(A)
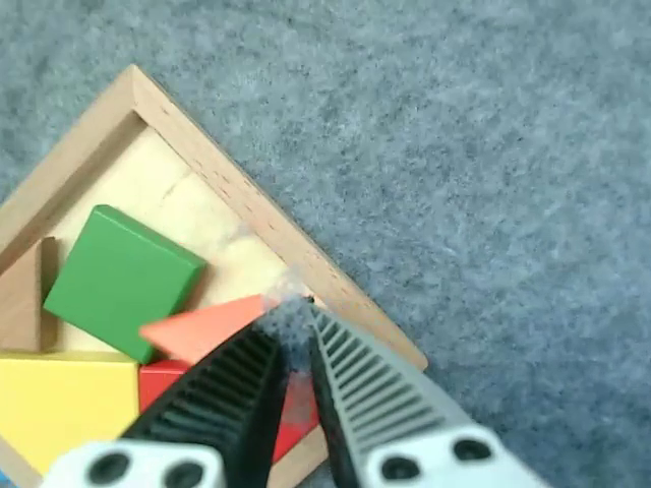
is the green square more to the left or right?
Left
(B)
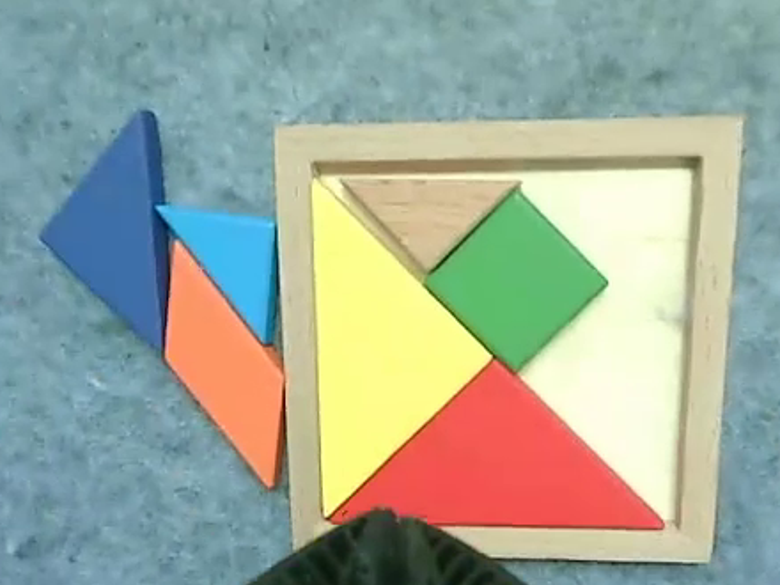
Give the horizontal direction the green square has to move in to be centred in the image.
Left
